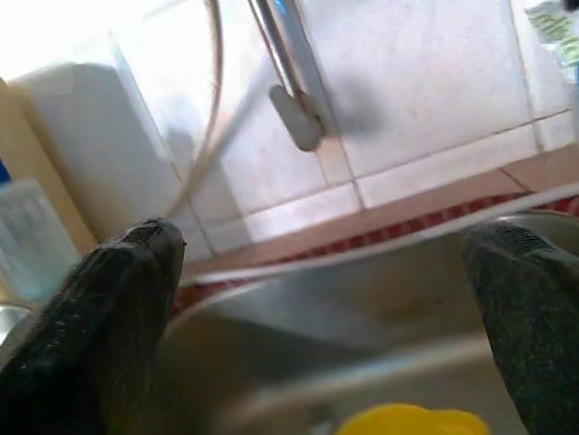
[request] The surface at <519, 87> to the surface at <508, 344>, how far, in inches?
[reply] 17.0
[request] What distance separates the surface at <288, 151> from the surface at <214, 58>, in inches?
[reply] 4.9
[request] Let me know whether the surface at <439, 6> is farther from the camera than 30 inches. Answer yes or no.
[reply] No.
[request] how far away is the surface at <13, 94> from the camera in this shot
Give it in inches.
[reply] 19.7
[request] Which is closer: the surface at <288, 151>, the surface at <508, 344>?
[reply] surface at <508, 344>
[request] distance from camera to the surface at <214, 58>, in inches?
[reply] 17.9
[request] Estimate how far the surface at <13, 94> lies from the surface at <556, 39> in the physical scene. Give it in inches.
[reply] 21.7
